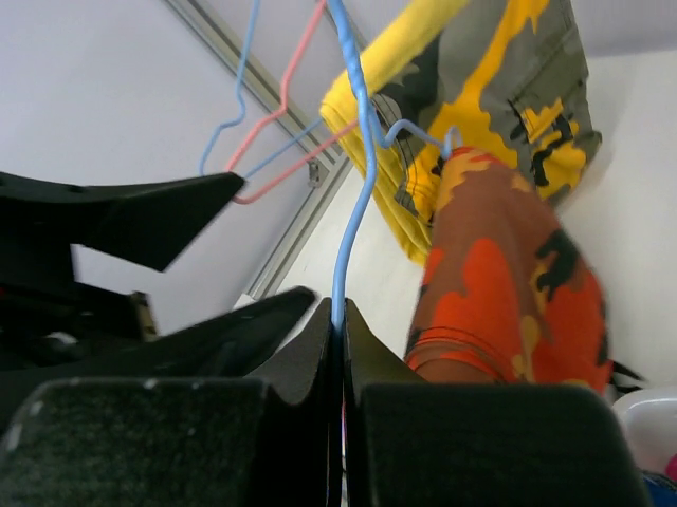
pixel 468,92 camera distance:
15 inches
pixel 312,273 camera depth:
29 inches
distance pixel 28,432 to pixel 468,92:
16 inches
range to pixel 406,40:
17 inches
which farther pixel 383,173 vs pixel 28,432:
pixel 383,173
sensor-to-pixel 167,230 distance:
9 inches
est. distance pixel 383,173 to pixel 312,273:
14 inches
